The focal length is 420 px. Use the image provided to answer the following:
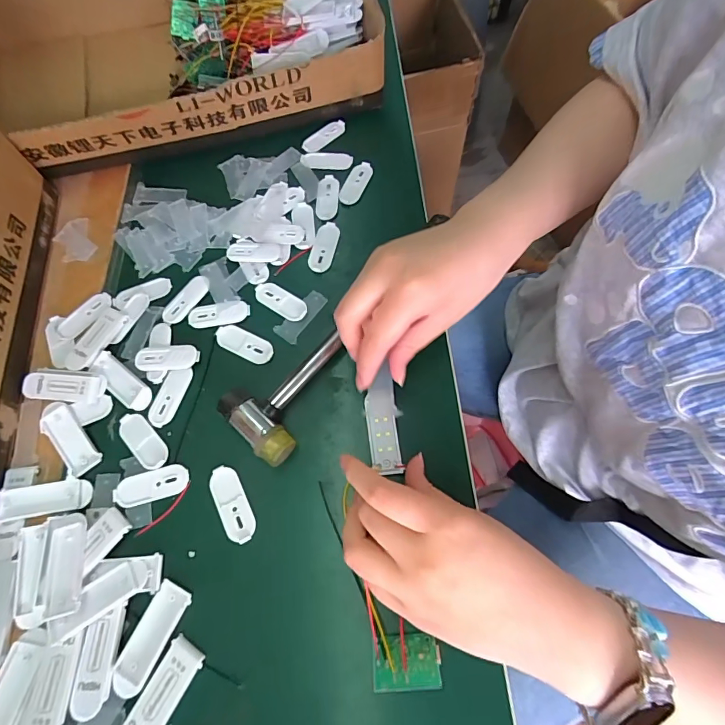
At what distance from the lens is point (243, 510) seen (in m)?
0.288

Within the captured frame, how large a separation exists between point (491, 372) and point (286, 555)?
355 mm

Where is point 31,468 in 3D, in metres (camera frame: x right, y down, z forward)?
(-0.235, 0.074, 0.292)

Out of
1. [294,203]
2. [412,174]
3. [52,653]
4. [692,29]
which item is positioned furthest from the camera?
[412,174]

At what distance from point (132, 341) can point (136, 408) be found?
0.057 metres

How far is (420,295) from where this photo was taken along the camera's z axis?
0.793 feet

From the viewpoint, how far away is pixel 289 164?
39.3 cm

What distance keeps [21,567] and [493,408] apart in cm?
49.6

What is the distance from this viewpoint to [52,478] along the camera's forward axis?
0.958ft

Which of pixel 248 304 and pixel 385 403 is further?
pixel 248 304

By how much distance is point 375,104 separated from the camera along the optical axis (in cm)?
41.0

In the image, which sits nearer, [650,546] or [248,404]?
[248,404]

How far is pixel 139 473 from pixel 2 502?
89mm

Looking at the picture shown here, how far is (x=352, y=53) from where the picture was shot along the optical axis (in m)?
0.345

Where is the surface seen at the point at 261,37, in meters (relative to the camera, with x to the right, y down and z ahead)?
(-0.101, -0.325, 0.386)

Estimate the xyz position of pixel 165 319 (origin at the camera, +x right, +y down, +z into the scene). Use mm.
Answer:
(-162, -36, 335)

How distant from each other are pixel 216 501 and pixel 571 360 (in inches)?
11.24

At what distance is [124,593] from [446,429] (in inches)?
9.34

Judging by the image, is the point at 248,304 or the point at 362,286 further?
the point at 248,304

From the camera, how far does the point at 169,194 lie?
0.383 metres

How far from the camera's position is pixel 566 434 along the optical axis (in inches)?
16.41

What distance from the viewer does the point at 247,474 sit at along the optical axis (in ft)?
0.971

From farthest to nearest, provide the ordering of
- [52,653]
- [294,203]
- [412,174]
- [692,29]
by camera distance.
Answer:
1. [412,174]
2. [294,203]
3. [52,653]
4. [692,29]
